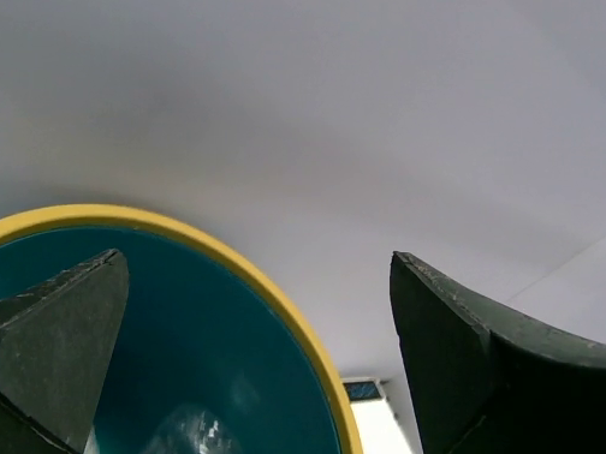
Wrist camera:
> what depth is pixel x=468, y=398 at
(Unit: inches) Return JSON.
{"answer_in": 4}
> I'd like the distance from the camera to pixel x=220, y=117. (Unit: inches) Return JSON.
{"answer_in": 11}
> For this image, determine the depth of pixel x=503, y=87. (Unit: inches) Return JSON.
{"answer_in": 14}
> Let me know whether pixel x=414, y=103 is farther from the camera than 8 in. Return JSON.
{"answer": true}
